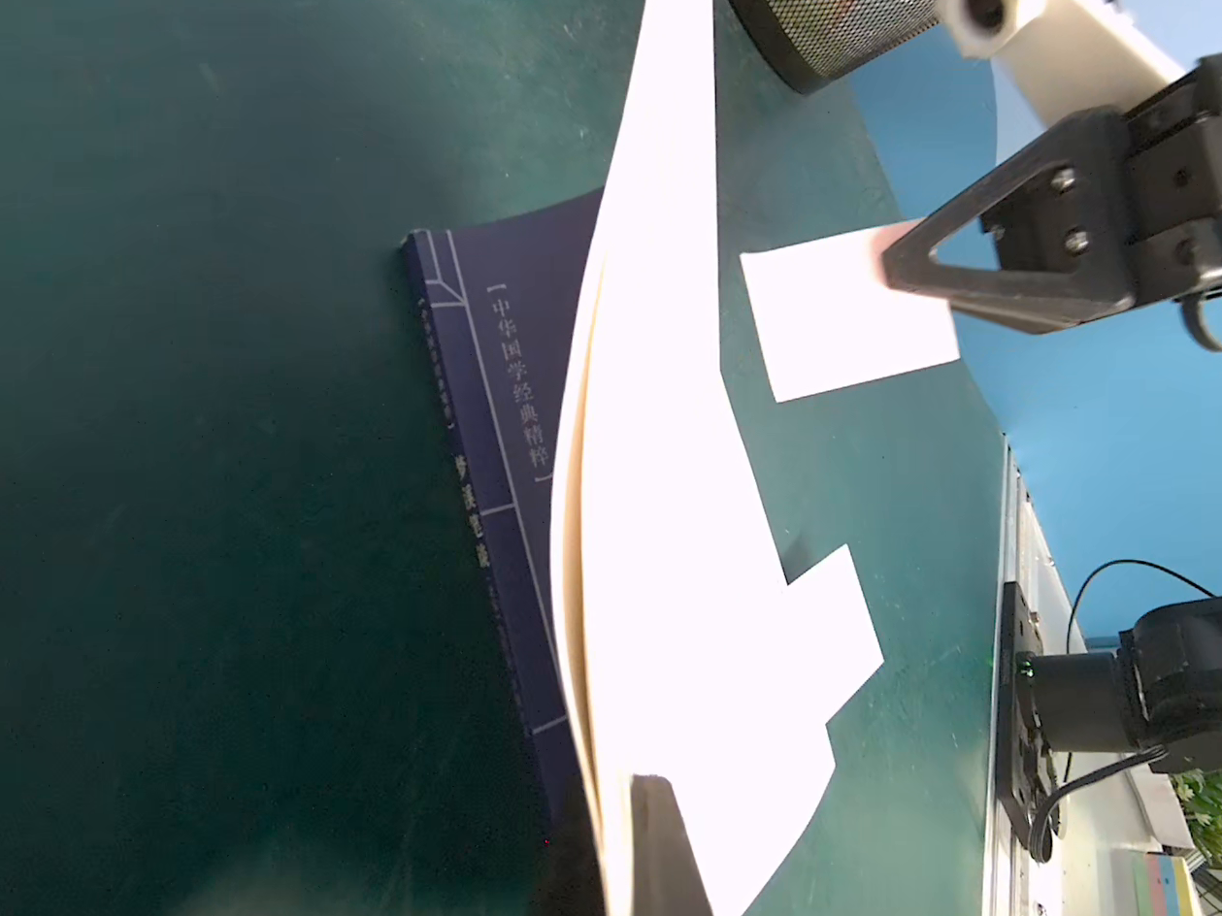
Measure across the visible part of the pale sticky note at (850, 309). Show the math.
Physical span ≈ 5.4 cm
Edges: (833, 236), (868, 381)
Span in the image = sqrt((868 - 833)^2 + (381 - 236)^2) = 149 px
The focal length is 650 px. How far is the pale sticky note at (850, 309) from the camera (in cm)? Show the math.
Distance from the camera = focal length * physical span / span in the image = 650 * 5.4 / 149 = 23.6 cm
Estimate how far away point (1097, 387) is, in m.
0.620
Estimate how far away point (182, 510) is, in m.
0.111
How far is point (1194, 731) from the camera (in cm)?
39.4
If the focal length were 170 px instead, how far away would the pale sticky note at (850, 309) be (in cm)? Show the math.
Distance from the camera = focal length * physical span / span in the image = 170 * 5.4 / 149 = 6.2 cm
